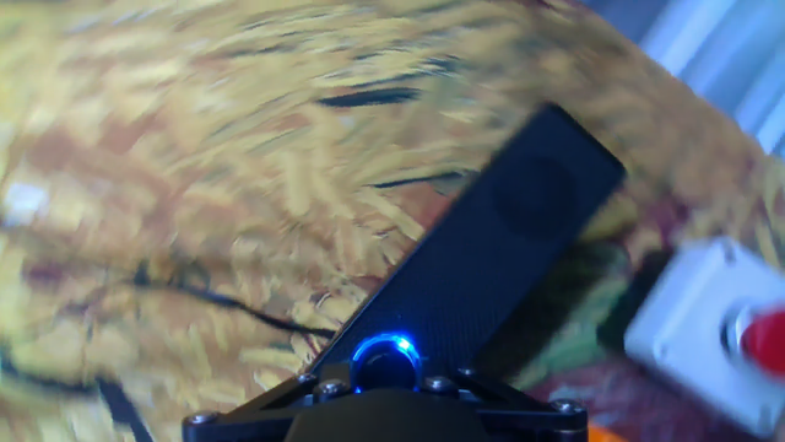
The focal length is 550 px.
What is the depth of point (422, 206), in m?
0.33
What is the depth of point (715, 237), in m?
0.34
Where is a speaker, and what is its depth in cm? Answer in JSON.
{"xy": [483, 257], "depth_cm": 27.4}
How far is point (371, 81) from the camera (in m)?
0.33
